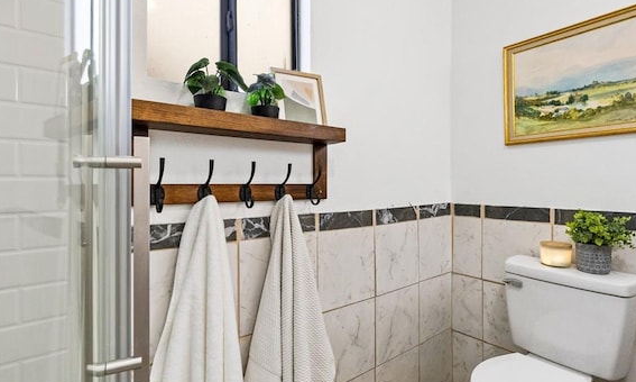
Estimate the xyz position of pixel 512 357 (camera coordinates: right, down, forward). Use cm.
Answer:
(71, 61, 127)

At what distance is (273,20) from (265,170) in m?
0.58

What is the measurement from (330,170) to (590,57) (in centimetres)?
107

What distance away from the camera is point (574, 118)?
1362 millimetres

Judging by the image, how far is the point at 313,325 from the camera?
111cm

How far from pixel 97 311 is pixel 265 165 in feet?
2.24

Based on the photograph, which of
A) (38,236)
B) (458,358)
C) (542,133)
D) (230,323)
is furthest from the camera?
(458,358)

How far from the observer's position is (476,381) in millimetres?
1131

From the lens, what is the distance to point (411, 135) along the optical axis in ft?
5.24

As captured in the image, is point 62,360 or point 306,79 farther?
point 306,79

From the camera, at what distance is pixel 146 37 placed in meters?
0.97

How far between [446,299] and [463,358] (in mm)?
294

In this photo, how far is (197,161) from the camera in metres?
1.03

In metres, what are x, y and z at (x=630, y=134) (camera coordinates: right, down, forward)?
(1.11, -0.20, 1.22)

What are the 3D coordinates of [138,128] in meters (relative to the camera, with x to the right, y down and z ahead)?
(-0.44, -0.15, 0.90)

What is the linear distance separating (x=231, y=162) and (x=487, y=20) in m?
1.37

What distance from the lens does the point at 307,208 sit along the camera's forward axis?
4.11 ft

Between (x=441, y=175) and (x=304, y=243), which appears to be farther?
(x=441, y=175)

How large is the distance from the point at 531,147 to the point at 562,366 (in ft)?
2.80

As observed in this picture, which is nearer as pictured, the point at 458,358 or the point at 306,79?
the point at 306,79

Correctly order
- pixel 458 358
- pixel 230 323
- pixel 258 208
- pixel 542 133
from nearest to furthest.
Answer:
pixel 230 323 < pixel 258 208 < pixel 542 133 < pixel 458 358

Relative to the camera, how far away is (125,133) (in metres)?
0.57

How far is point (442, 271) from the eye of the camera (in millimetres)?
1722
